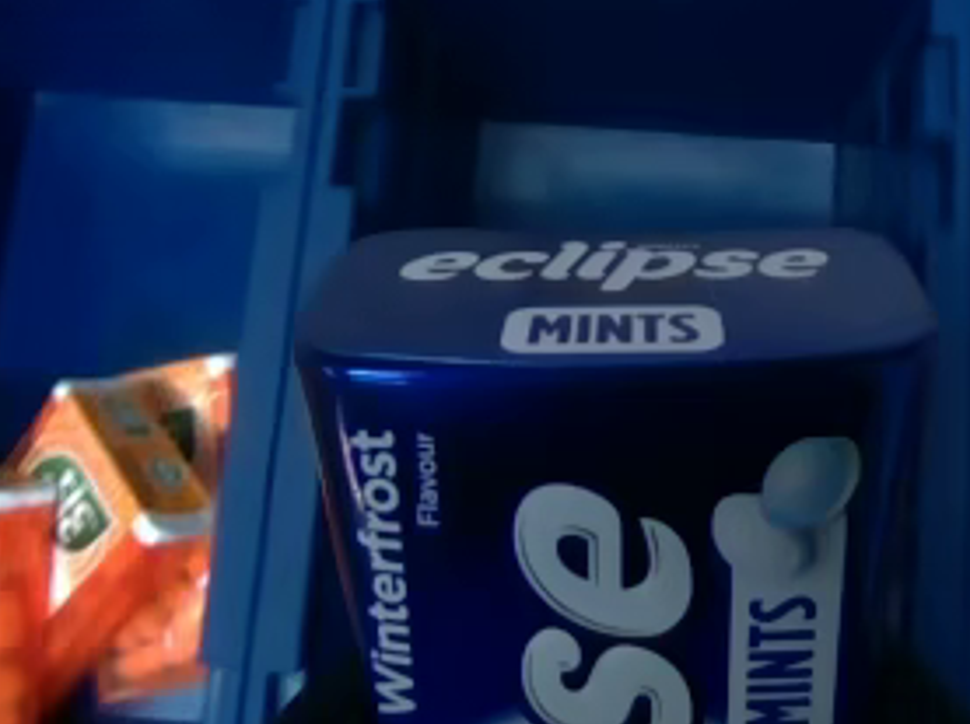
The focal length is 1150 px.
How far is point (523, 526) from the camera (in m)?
0.065
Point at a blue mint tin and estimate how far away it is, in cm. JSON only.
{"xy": [604, 529], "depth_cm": 6.4}
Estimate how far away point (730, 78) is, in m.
0.224
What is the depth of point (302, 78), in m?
0.178
